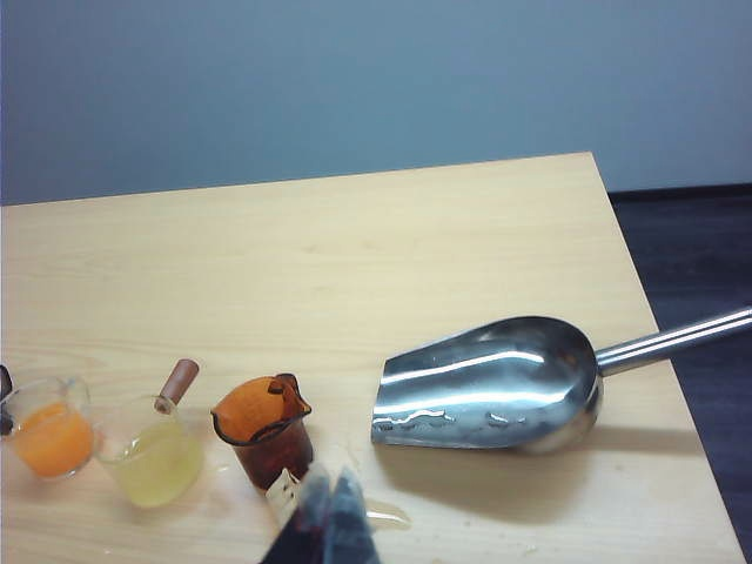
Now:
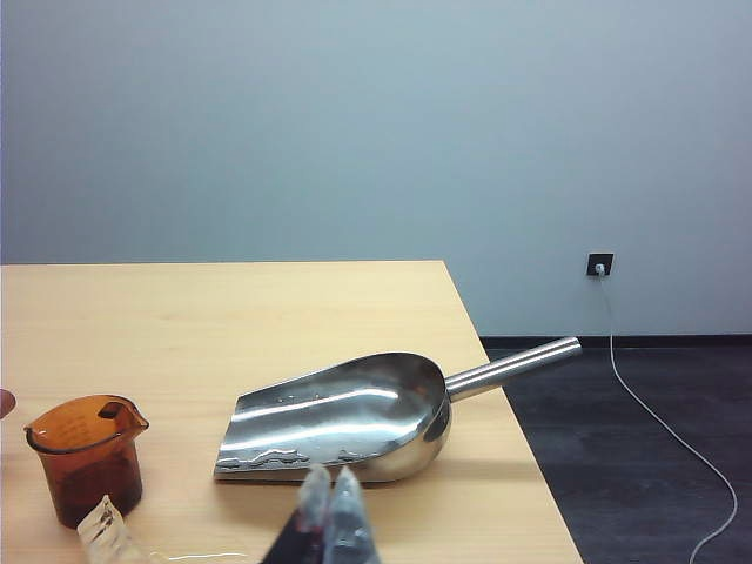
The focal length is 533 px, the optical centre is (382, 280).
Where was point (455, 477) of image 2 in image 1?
[607, 447]
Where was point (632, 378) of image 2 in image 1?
out of view
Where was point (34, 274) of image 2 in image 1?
[189, 202]
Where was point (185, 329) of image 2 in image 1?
[327, 264]
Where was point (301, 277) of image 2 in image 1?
[432, 190]
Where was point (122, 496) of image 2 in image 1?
[297, 461]
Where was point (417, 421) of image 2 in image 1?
[566, 390]
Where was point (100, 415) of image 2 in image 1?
[269, 391]
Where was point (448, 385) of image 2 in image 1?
[599, 360]
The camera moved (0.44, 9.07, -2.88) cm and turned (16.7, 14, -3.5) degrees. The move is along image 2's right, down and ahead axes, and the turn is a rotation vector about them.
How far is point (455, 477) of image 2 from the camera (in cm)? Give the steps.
Same point in image 1: (607, 447)
Lens distortion: small
With the camera's turn undone = (607, 447) rotated by (-16.7, -14, 3.5) degrees = (470, 632)
Disparity in y = 632 − 477 = 155 px
Pixels from centre = 632 − 280 = 352 px
Depth = (focal length × move down − pixels from centre × move ahead) / disparity = (533 × 9.07 − 352 × (-2.88)) / 155 = (4834.31 − (-1013.76)) / 155 = 5848.07 / 155 = 37.7 cm
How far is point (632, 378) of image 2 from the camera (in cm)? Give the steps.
Same point in image 1: out of view, so can't triangulate
Estimated depth ≈ 195.2 cm
